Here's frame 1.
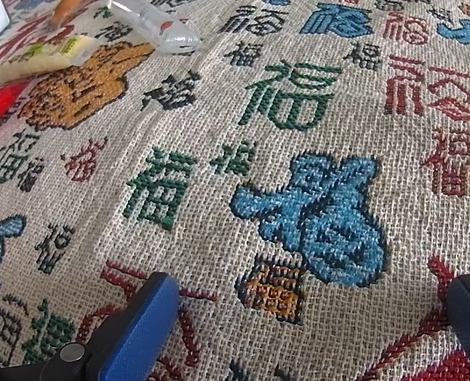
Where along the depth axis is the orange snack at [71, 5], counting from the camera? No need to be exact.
29 cm.
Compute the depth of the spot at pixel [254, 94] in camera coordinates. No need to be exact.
17 cm.
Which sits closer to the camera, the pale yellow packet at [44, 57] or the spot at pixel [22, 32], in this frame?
The pale yellow packet at [44, 57].
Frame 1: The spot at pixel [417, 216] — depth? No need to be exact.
12 cm.
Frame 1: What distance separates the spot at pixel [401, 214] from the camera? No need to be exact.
12 cm.
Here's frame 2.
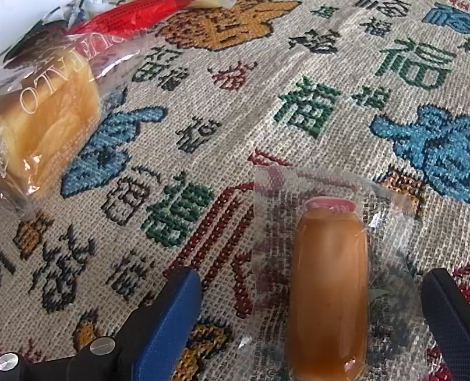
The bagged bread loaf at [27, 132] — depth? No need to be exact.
14 cm.
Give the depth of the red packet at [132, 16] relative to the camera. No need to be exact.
22 cm.
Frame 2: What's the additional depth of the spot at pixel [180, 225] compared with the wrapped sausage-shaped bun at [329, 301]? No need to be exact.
5 cm.
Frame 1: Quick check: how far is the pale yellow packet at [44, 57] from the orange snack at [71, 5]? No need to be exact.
10 cm.
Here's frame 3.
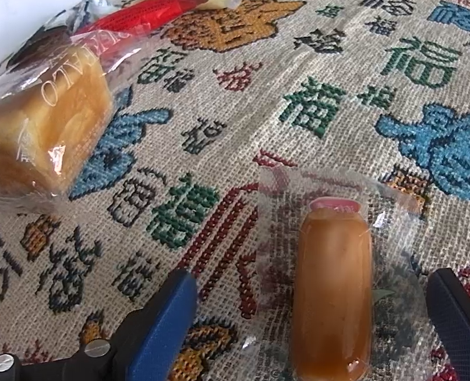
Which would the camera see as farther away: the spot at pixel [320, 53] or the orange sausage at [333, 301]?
The spot at pixel [320, 53].
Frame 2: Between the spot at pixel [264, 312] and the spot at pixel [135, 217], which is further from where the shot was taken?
The spot at pixel [135, 217].
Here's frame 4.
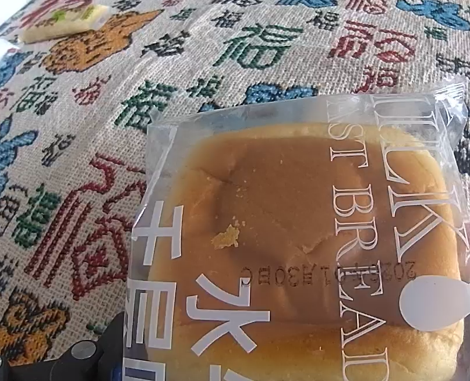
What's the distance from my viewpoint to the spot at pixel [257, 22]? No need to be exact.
22 cm.
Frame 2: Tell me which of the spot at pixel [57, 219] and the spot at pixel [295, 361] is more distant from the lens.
The spot at pixel [57, 219].
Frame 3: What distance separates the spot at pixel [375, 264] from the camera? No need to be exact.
12 cm.
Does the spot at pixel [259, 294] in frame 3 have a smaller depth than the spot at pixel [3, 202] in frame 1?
Yes.
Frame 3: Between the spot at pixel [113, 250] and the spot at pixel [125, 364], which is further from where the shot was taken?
The spot at pixel [113, 250].
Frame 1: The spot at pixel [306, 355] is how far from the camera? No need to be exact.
10 cm.
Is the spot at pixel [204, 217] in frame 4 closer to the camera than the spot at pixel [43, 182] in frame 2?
Yes.
